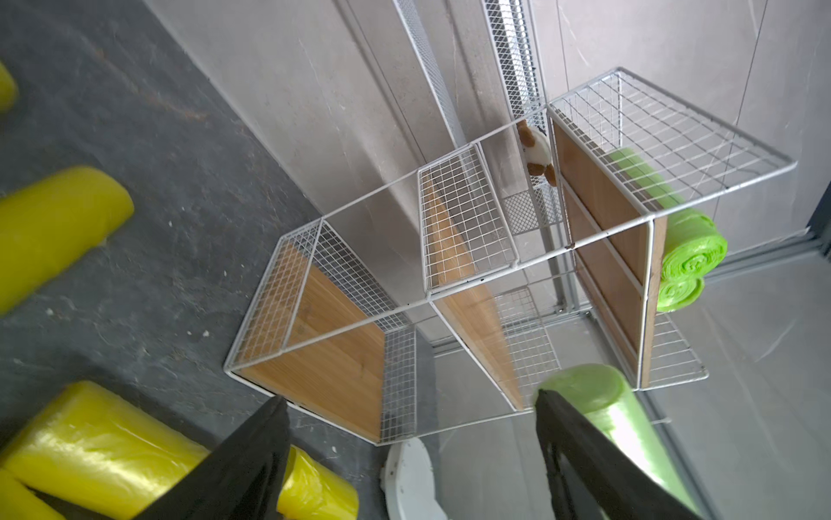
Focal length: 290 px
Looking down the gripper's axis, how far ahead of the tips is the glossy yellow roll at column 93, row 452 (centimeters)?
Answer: 4.4
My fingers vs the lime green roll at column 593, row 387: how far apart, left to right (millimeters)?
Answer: right 78
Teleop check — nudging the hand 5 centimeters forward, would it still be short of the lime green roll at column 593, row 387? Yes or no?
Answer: No.
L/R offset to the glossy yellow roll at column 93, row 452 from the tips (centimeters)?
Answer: left 19.6
